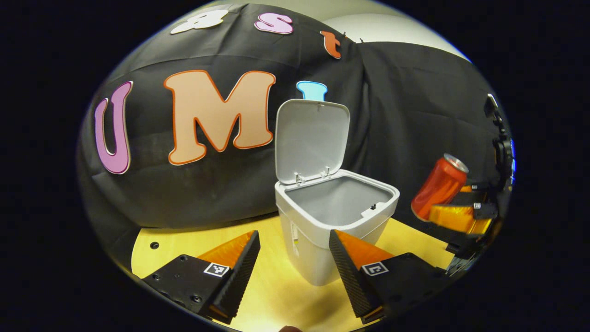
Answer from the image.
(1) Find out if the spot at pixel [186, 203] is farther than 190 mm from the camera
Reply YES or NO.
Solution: YES
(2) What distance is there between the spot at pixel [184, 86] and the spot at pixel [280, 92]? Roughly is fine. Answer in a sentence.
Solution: The estimated distance from the spot at pixel [280, 92] to the spot at pixel [184, 86] is 314 mm.
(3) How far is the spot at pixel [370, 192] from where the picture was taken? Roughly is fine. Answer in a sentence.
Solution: The distance between the lens and the spot at pixel [370, 192] is 311 mm.
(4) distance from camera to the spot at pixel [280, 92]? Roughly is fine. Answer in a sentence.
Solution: Measured from the camera, the spot at pixel [280, 92] is 439 mm away.
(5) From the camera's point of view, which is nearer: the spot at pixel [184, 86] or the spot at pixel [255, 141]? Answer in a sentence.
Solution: Of the spot at pixel [184, 86] and the spot at pixel [255, 141], the camera is closer to the spot at pixel [184, 86].
